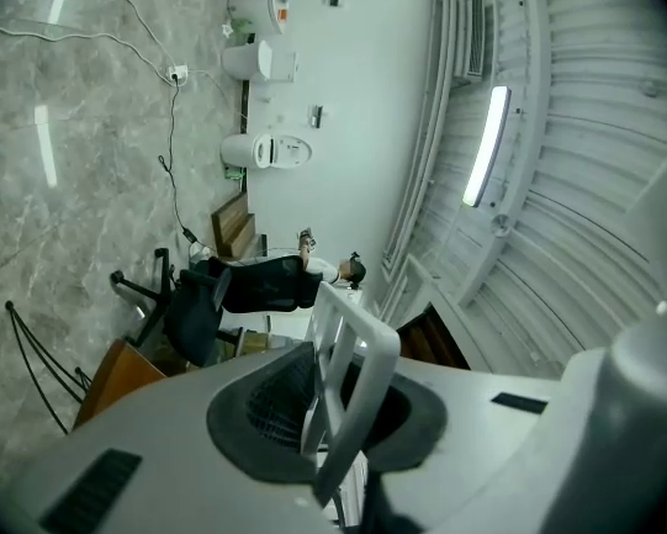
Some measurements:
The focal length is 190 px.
What's the z-distance of the spot at column 282, row 212 from the camera in metres? -> Its depth is about 2.90 m.
What is the distance between the camera and the spot at column 178, row 308 in metres? -> It's about 0.73 m away.
Is the spot at column 464, row 239 less than 0.9 m from the camera? -> No
Of the spot at column 321, row 170 and the spot at column 176, row 230, which one is farther from the camera? -> The spot at column 321, row 170.
